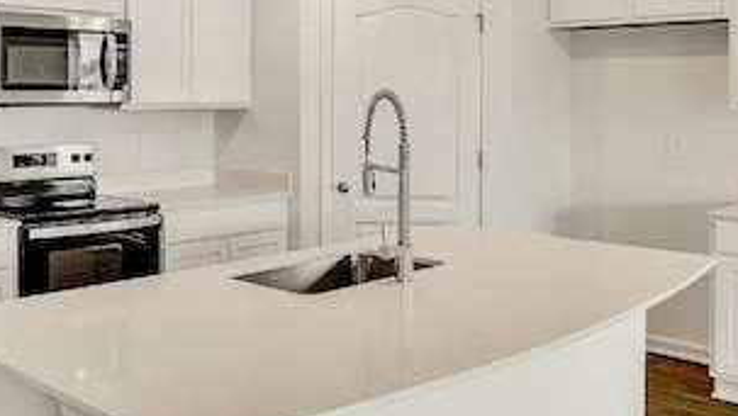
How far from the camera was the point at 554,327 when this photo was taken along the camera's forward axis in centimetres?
215

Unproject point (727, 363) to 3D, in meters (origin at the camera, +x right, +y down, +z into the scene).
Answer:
(1.57, 0.69, 4.40)

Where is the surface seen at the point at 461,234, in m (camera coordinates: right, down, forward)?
(0.33, 0.09, 3.39)

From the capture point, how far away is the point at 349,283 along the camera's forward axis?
2.94m

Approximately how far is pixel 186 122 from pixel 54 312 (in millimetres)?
2995

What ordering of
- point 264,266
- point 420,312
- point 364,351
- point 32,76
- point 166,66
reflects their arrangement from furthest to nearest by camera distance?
point 166,66 > point 32,76 > point 264,266 > point 420,312 > point 364,351

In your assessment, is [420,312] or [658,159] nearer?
[420,312]

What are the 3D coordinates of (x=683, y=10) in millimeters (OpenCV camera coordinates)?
(1487, -961, 4557)

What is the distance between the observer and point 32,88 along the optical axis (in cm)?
373

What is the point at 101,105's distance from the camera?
169 inches

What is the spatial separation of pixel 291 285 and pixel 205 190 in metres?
2.18

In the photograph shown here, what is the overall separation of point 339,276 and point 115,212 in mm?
1334

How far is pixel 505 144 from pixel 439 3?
81cm

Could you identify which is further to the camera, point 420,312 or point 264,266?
point 264,266

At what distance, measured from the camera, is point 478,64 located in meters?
4.74

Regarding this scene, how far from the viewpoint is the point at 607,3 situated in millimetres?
4800

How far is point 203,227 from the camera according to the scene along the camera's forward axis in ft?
14.2

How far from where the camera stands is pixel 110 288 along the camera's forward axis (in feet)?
7.66

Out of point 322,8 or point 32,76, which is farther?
point 322,8

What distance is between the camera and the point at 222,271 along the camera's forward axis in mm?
2592

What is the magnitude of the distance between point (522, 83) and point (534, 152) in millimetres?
393

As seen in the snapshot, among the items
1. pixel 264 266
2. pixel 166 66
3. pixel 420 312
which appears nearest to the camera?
pixel 420 312

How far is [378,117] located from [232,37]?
2.94 feet
